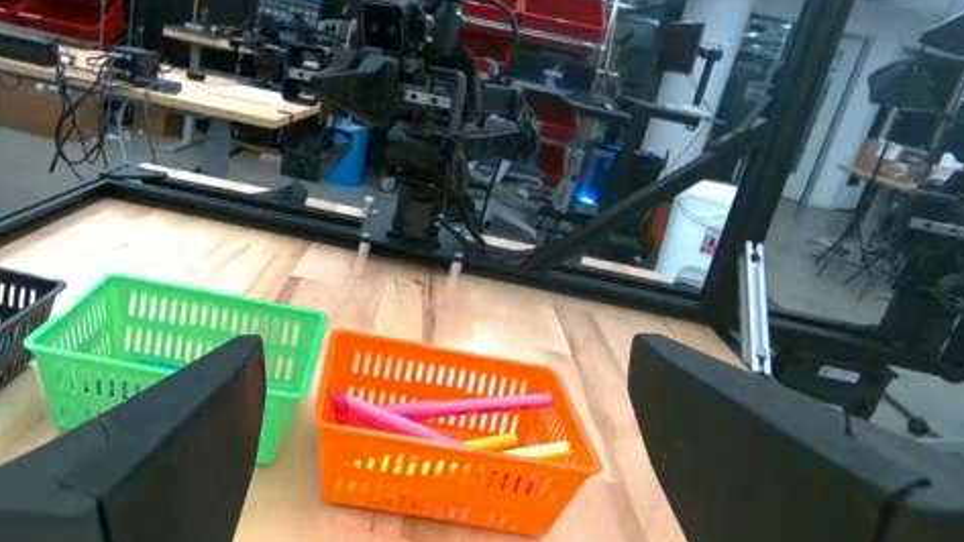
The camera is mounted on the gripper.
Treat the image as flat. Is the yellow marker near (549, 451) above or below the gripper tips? below
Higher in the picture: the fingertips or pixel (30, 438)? the fingertips
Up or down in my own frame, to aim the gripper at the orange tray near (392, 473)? down
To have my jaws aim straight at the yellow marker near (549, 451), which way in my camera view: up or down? down
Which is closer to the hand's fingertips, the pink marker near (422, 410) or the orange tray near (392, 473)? the orange tray
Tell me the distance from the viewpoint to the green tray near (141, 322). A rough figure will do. 44 cm
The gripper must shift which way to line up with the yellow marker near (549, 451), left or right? right
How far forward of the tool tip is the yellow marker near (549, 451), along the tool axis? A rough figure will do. 21 cm
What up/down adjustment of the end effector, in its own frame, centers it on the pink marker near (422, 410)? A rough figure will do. down 18 cm
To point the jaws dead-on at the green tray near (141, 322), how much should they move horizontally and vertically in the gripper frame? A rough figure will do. left 18 cm, down 14 cm
